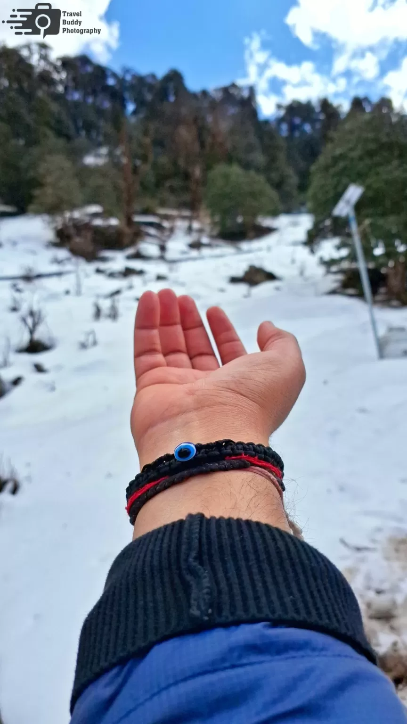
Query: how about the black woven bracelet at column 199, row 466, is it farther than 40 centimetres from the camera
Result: no
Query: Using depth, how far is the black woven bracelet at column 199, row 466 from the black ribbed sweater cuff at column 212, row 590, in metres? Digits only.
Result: 0.066
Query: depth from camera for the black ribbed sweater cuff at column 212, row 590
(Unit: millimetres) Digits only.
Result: 157
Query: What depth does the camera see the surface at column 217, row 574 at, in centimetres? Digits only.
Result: 16.3
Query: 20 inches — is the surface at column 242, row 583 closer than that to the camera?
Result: yes
